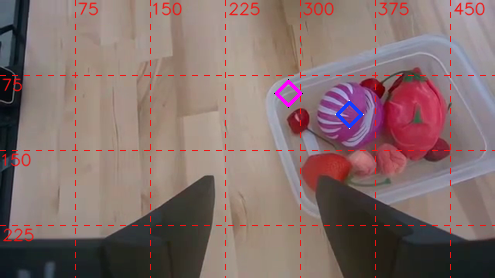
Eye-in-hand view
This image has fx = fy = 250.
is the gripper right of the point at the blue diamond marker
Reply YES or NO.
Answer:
NO.
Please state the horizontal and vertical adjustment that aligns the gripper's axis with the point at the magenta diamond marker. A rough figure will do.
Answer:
Right by 3 cm; up by 1 cm.
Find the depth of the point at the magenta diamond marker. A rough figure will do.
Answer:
27 cm.
